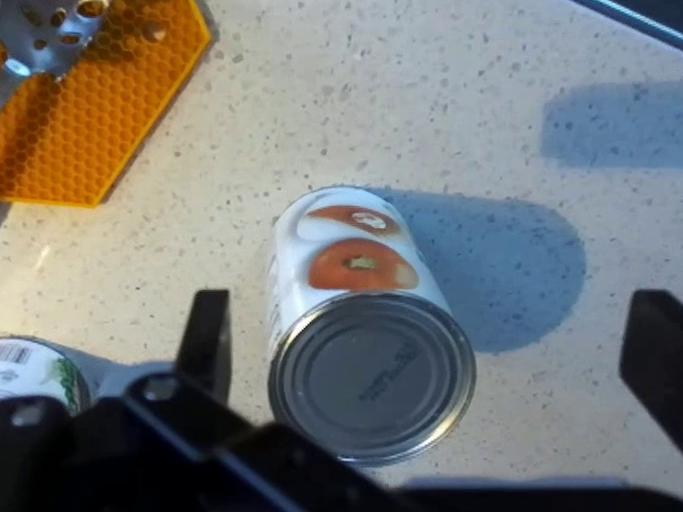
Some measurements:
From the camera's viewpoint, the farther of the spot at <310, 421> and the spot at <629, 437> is the spot at <629, 437>.
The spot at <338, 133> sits 0.339 metres from the camera.
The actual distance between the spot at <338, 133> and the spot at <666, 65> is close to 0.153 metres.
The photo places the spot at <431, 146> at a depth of 0.347 metres.
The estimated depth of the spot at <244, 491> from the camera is 0.088 metres.
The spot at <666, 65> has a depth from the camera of 0.344 metres.
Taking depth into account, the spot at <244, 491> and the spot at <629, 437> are 0.397 metres apart.
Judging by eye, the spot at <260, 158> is 0.340 metres from the camera.
